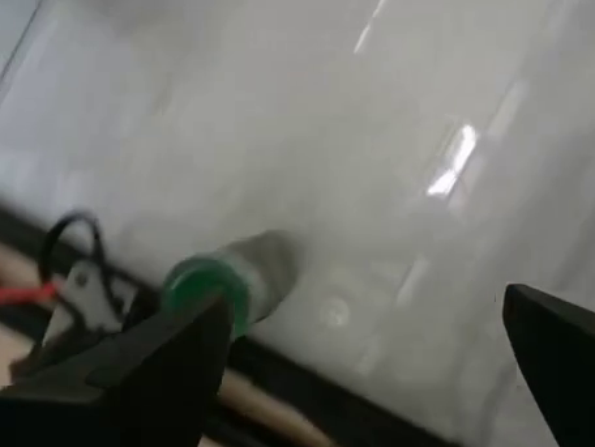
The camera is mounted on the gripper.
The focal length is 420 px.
1. What depth does the camera see the spot at pixel (330, 373) at? (Unit: cm)
30.8 cm.
2. How much farther from the camera is the spot at pixel (342, 350) than the spot at pixel (206, 365)? (Unit: cm)
21.4 cm.
3. Could you estimate how far the spot at pixel (375, 56) is from the camera? (Unit: cm)
28.5 cm.
4. Distance, the spot at pixel (342, 350) to the spot at pixel (154, 375)? (Unit: cm)
24.9 cm.
5. Between the spot at pixel (21, 164) and the spot at pixel (154, 375), what's closest to the camera?
The spot at pixel (154, 375).
6. Please report the distance between the lens and the spot at pixel (118, 8). (Unit: cm)
31.4 cm.
7. How much distance lies between the spot at pixel (118, 8) and the spot at pixel (206, 365), point to point? (Unit: cm)
31.0 cm.
